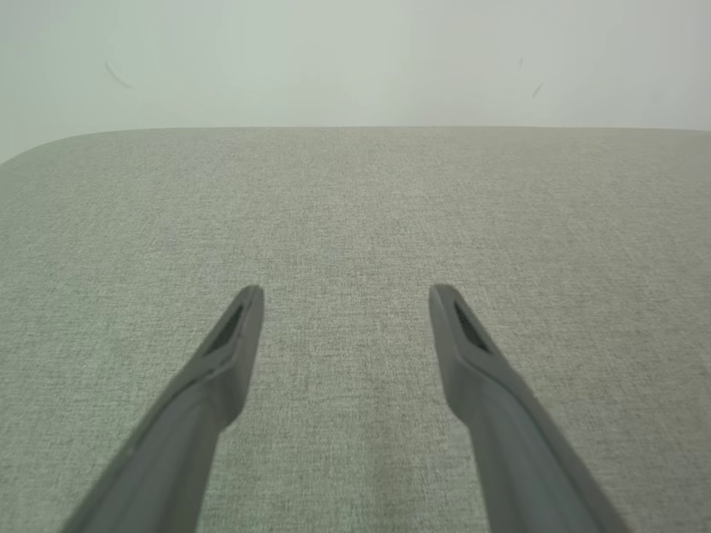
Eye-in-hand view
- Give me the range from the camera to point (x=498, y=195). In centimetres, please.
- 27.6 centimetres
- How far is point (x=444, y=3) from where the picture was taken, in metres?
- 0.494 metres
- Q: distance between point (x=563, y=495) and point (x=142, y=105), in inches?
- 23.7 inches
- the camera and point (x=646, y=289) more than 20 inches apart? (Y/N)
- N
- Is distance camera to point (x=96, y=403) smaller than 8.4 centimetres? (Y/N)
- N
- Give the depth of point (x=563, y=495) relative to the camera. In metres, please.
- 0.058 metres
